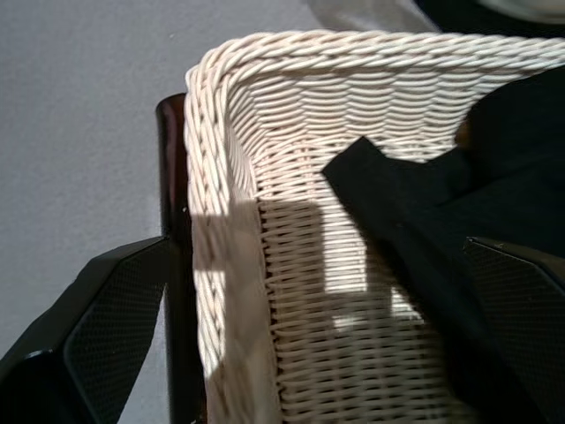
**Question:** depth from camera for the spot at pixel column 92, row 47
I need it in cm.
**Answer:** 59.8 cm

**Question:** depth from camera for the spot at pixel column 364, row 234
I need it in cm.
**Answer:** 19.7 cm

**Question:** depth from camera for the spot at pixel column 330, row 387
I need it in cm.
**Answer:** 18.2 cm

**Question:** depth from camera for the spot at pixel column 85, row 368
I need it in cm.
**Answer:** 6.6 cm

**Question:** depth from camera for the spot at pixel column 381, row 347
I need it in cm.
**Answer:** 18.7 cm

**Question:** depth from camera for the spot at pixel column 104, row 68
I need it in cm.
**Answer:** 59.0 cm

**Question:** What's the range from the camera to the spot at pixel column 141, row 272, in cm?
**Answer:** 9.1 cm

**Question:** Compute the norm of the vector from the spot at pixel column 381, row 347 to the spot at pixel column 104, row 68. I need it in cm.
**Answer:** 62.6 cm

